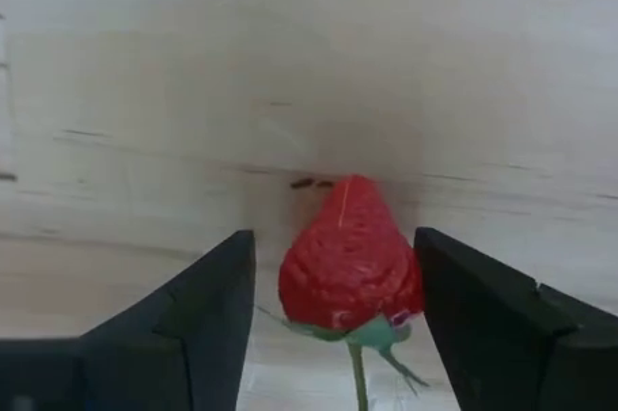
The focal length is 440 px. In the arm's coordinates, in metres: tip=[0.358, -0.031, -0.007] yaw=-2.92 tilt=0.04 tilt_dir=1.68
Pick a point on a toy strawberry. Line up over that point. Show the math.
Toy strawberry: pixel (351, 276)
Spot straight below the gripper: (336, 244)
Offset right in the image ≈ 0.001 m
Offset up in the image ≈ 0.006 m (as if seen from straight overhead; perspective puts the point's pixel below the landing spot)
Image right, in the arm's axes = (cos(yaw), sin(yaw)) = (cos(-2.92), sin(-2.92)) = (-0.976, -0.220)
Image up, in the arm's axes = (-sin(yaw), cos(yaw)) = (0.220, -0.976)
Move = offset right · image right + offset up · image up = 0.001 · (-0.976, -0.220) + 0.006 · (0.220, -0.976) = (0.000, -0.006) m
New position = tip + move = (0.358, -0.031) + (0.000, -0.006) = (0.358, -0.037) m
Length of the move = √(0.000² + (-0.006)²) = 0.006 m
Lined up already (within 0.02 m)? 0.006 < 0.02, so yes
